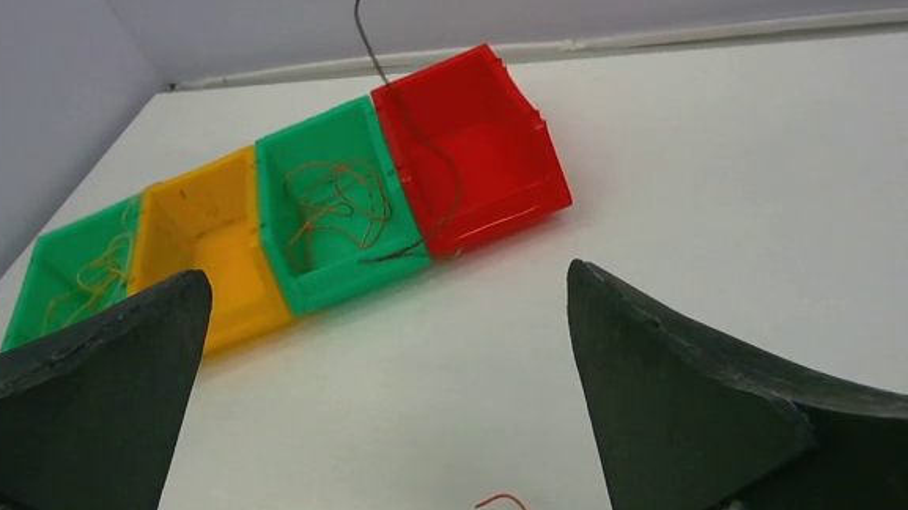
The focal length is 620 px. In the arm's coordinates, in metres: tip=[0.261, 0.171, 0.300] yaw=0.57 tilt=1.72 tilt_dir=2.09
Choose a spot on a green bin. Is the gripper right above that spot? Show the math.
Green bin: pixel (334, 221)
Going straight down, the gripper lands: below the image
Offset right in the image ≈ -0.162 m
Offset up in the image ≈ 0.334 m
Image right, in the arm's axes = (cos(yaw), sin(yaw)) = (cos(0.57), sin(0.57)) = (0.842, 0.540)
Image up, in the arm's axes = (-sin(yaw), cos(yaw)) = (-0.540, 0.842)
Move = offset right * image right + offset up * image up = -0.162 * (0.842, 0.540) + 0.334 * (-0.540, 0.842) = (-0.317, 0.194) m
Goal = tip + move = (0.261, 0.171) + (-0.317, 0.194) = (-0.056, 0.365) m
Distance to move = sqrt((-0.317)^2 + 0.194^2) = 0.372 m
Lined up (within 0.02 m)? 0.372 >= 0.02, so no
